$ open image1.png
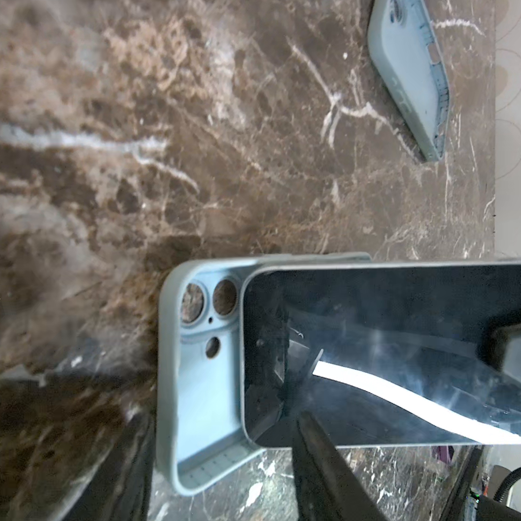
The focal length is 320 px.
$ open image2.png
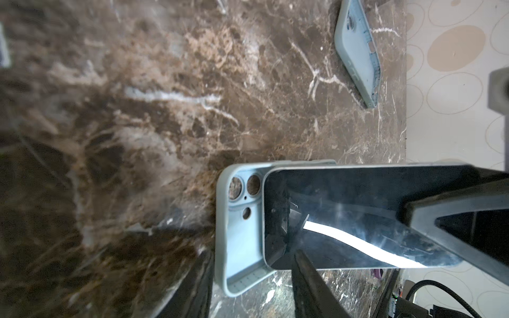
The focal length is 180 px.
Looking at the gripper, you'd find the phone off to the right in this shot.
